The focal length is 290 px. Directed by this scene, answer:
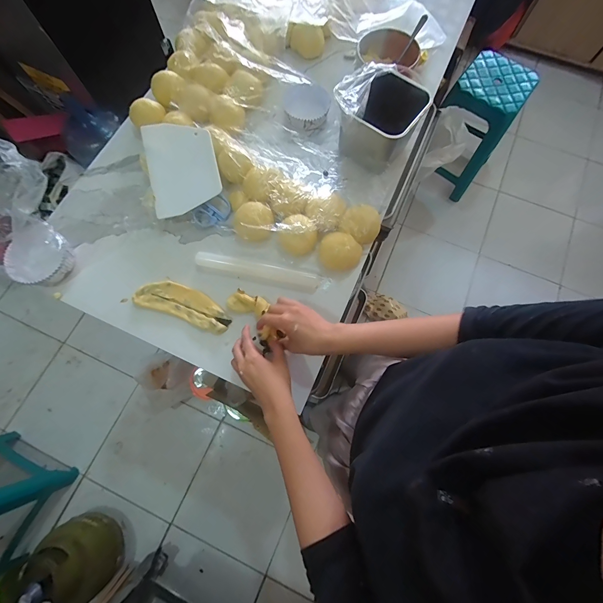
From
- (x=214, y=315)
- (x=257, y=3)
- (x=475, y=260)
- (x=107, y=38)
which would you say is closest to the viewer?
(x=214, y=315)

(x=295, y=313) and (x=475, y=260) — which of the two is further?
(x=475, y=260)

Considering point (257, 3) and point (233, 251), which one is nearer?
point (233, 251)

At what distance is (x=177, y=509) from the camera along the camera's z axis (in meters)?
1.162

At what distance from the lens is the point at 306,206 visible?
1.739 feet

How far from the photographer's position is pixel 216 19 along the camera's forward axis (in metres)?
0.634

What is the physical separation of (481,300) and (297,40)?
1319mm

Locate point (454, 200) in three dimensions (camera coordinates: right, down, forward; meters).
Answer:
(0.782, -0.516, 1.492)

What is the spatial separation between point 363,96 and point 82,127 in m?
1.185

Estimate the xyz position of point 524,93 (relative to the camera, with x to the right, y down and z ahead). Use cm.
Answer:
(85.7, -79.9, 112.4)

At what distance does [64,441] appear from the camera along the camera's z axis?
4.053ft

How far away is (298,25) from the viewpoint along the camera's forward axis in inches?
25.18

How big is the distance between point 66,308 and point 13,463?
62.1 cm

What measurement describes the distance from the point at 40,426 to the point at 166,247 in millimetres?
1184

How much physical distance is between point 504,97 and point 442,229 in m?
0.543

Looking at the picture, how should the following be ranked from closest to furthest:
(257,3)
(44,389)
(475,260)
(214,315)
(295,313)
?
(295,313)
(214,315)
(257,3)
(44,389)
(475,260)

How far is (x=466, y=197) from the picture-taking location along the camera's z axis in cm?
149.2

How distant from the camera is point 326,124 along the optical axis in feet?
2.101

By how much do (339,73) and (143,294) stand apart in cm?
68.4

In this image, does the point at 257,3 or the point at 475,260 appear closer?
the point at 257,3

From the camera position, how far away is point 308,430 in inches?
15.96

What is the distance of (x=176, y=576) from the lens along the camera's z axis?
103.2 cm

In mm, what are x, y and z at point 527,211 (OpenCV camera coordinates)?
(1162, -461, 1507)
